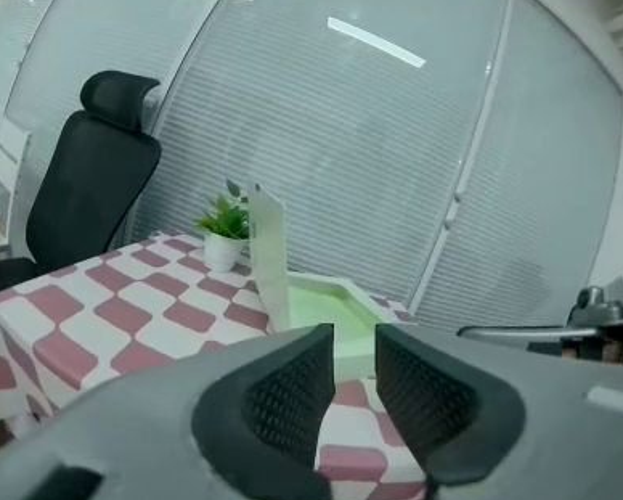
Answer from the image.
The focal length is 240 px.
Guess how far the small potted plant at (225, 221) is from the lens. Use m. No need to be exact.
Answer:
It's about 0.60 metres away.
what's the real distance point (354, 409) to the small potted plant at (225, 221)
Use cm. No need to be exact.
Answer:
Roughly 48 centimetres.
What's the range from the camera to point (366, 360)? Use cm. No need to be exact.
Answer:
39 centimetres, roughly.
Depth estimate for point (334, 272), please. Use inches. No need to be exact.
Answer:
34 inches from the camera.
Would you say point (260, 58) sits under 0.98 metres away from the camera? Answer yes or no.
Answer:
yes
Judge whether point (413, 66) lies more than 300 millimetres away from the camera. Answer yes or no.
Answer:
yes
